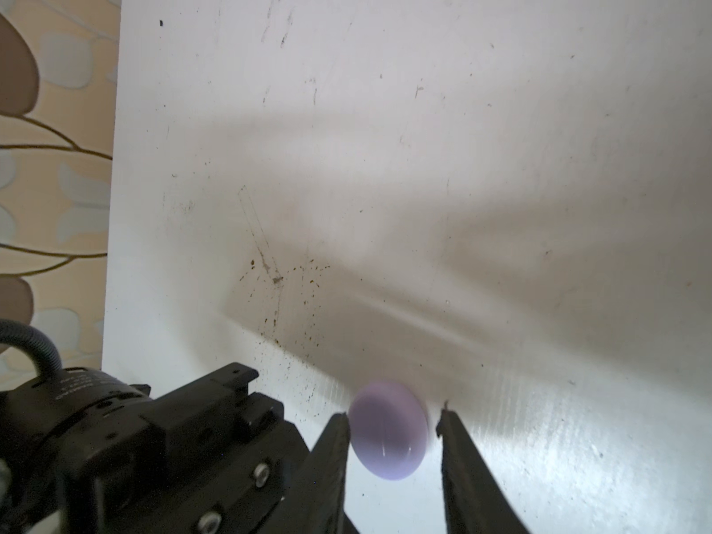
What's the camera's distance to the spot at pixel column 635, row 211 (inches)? That's 4.2 in.
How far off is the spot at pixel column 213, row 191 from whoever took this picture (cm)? Approximately 29.3 cm.
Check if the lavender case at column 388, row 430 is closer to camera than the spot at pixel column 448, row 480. No
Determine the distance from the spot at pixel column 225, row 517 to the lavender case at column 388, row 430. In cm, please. 8.1 cm
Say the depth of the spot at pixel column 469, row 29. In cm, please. Close to 14.5 cm.
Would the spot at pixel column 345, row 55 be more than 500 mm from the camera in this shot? No
